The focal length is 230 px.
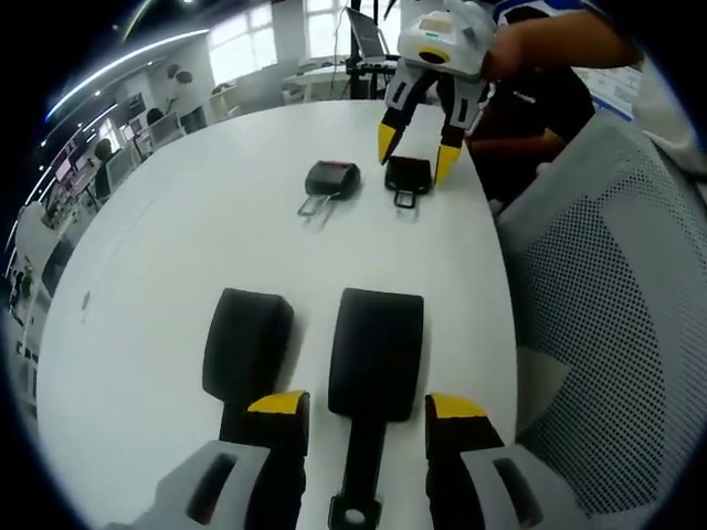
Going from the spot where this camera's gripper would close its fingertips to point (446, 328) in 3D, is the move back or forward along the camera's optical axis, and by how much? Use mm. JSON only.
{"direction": "forward", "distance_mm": 39}

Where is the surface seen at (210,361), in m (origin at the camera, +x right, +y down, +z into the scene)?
(-0.090, 0.048, 0.113)

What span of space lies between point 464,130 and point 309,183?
169 mm

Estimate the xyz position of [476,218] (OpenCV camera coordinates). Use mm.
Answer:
(118, -64, 216)

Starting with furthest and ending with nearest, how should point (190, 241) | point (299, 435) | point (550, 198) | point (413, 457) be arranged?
point (190, 241) > point (550, 198) > point (413, 457) > point (299, 435)

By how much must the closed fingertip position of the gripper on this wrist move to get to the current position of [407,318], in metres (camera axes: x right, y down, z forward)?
(0.022, -0.037, 0.015)

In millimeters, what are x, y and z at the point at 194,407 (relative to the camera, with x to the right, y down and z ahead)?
(-121, 93, 120)

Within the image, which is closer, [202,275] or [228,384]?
[228,384]

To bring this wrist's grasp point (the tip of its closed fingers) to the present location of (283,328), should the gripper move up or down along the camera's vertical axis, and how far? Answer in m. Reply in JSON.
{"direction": "up", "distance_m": 0.028}

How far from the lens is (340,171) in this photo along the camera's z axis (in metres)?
0.22

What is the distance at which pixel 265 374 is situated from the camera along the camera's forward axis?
122mm

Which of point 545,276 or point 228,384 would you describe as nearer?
point 228,384

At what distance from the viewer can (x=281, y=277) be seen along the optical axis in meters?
0.18

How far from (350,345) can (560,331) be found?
167 mm

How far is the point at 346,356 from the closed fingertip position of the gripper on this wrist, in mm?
22

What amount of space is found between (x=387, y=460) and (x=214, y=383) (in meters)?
0.11

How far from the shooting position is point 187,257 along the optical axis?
19.4 cm

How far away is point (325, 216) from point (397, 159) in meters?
0.11

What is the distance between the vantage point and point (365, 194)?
23.2 cm

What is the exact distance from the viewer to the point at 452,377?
0.14 metres

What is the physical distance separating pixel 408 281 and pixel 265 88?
2.33 metres

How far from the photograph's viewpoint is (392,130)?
0.702 ft

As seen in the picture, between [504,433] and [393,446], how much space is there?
76 mm

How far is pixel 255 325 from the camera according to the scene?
4.96 inches

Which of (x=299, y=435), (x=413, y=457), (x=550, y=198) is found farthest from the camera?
(x=550, y=198)

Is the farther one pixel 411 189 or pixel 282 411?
pixel 411 189

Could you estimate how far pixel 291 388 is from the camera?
5.25 inches
